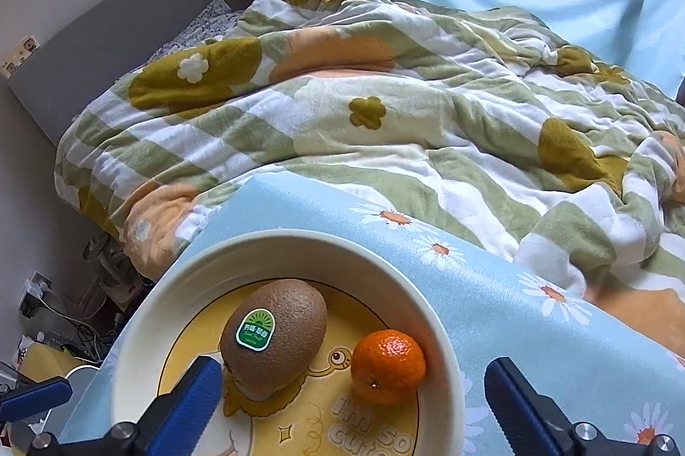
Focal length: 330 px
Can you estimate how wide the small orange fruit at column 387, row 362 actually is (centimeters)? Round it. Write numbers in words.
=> Three centimetres
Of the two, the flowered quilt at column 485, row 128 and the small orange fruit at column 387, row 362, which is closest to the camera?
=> The small orange fruit
